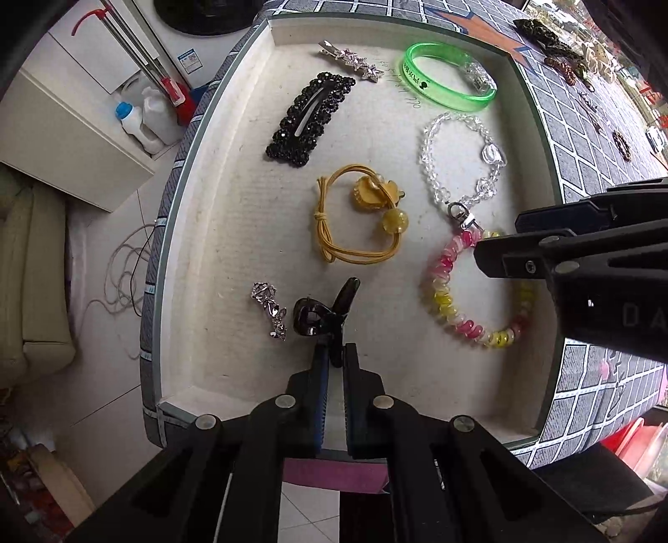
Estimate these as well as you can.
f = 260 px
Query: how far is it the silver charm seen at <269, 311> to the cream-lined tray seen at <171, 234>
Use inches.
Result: 2.6 in or so.
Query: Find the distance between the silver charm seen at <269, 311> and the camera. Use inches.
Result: About 5.2 in.
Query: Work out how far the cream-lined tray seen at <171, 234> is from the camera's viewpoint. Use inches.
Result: The depth is 4.3 in.
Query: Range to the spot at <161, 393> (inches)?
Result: Maybe 4.1 in.
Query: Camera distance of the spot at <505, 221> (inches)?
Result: Roughly 5.3 in from the viewpoint.
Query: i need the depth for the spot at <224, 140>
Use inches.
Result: Roughly 5.4 in from the viewpoint.
